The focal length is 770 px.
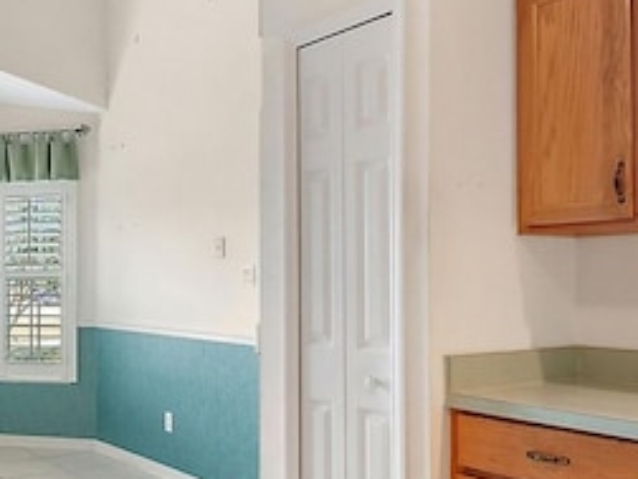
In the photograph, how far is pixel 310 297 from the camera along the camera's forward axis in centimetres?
260

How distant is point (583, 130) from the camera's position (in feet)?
7.80

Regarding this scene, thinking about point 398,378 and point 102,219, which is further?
point 102,219

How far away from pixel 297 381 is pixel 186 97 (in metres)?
2.36

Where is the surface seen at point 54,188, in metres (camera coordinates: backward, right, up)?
(-5.32, -1.89, 0.36)

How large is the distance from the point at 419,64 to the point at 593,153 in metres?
0.55

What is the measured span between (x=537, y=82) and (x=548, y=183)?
30 centimetres

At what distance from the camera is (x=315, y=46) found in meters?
2.62

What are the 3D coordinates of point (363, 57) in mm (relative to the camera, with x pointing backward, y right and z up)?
(-2464, 118, 552)

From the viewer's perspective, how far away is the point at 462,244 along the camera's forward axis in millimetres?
2338

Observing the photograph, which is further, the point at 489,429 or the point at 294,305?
the point at 294,305

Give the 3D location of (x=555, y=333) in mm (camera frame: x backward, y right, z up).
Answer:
(-2589, 721, -302)

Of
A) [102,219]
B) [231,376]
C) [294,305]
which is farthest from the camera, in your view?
[102,219]

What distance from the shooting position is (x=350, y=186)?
2.48 meters

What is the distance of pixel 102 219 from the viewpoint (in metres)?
5.19

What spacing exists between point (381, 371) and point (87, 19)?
376 centimetres

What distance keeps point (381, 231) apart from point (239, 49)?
2.04m

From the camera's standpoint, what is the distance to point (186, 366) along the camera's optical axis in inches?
175

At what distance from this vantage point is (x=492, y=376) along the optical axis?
236 centimetres

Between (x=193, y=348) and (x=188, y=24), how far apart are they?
1.86m

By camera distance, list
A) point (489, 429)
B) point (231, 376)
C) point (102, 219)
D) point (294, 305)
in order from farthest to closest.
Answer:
point (102, 219) > point (231, 376) > point (294, 305) > point (489, 429)

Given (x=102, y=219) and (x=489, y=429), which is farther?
(x=102, y=219)

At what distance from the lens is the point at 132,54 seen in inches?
194
